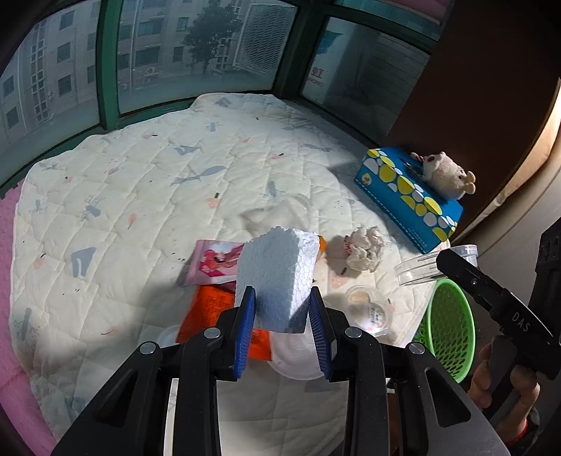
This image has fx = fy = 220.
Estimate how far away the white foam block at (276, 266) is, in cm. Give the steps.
Physical span ~ 6.0 cm
Endpoints: (267, 330), (282, 227)
Span in pixels = sqrt((282 - 267)**2 + (330 - 227)**2) = 104 px
Distance = focal length * physical span / span in pixels = 220 * 6.0 / 104 = 12.7 cm
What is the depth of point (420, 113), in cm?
35.7
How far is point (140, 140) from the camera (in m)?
0.362
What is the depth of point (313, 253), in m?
0.121
